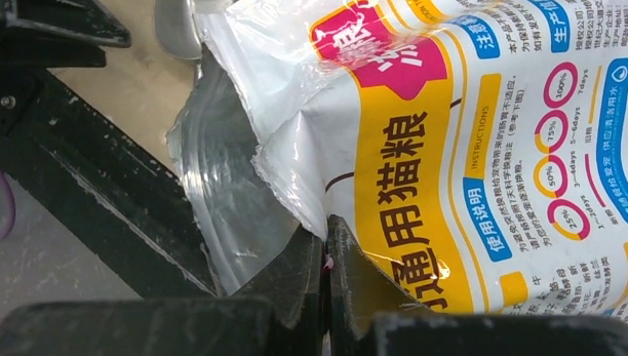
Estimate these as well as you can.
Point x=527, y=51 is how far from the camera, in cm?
~15.4 cm
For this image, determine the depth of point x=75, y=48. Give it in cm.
~36.7 cm
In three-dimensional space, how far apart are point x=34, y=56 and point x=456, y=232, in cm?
~34.8 cm
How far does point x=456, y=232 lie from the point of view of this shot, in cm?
~15.8 cm
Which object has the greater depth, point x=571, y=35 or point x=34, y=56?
point x=34, y=56
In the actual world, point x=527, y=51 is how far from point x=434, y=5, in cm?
~4.1 cm
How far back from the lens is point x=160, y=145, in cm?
~43.1 cm
